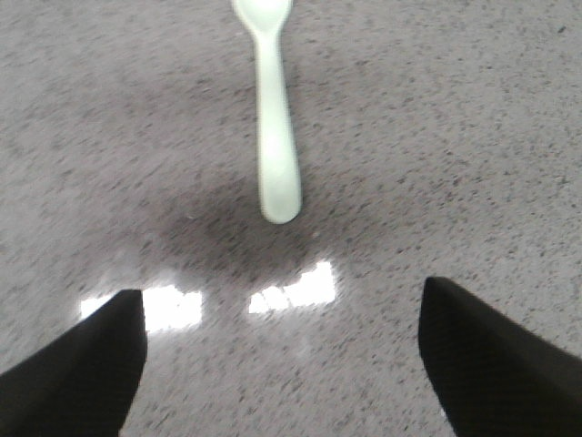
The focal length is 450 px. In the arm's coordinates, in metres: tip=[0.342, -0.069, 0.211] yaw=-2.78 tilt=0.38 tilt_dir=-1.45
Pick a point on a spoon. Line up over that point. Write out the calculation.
Spoon: pixel (264, 17)
Going straight down, the gripper lands at: (253, 250)
Error right in the image ≈ 0.004 m
Error up in the image ≈ 0.130 m
Image right, in the arm's axes = (cos(yaw), sin(yaw)) = (cos(-2.78), sin(-2.78)) = (-0.935, -0.354)
Image up, in the arm's axes = (-sin(yaw), cos(yaw)) = (0.354, -0.935)
Move = error right · image right + error up · image up = 0.004 · (-0.935, -0.354) + 0.130 · (0.354, -0.935) = (0.042, -0.123) m
New position = tip + move = (0.342, -0.069) + (0.042, -0.123) = (0.384, -0.192) m
Distance to move = √(0.042² + (-0.123)²) = 0.130 m
Lined up before the move (within 0.02 m)? 0.130 ≥ 0.02, so no
